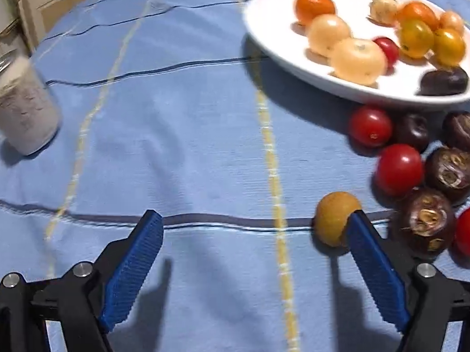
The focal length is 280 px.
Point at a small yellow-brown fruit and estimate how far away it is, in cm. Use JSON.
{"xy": [335, 224], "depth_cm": 12.6}
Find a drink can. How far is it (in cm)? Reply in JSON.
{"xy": [19, 107], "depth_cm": 17.2}
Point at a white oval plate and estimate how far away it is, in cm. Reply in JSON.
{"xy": [279, 36], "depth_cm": 25.6}
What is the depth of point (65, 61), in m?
0.301
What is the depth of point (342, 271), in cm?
12.8
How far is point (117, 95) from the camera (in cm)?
24.2
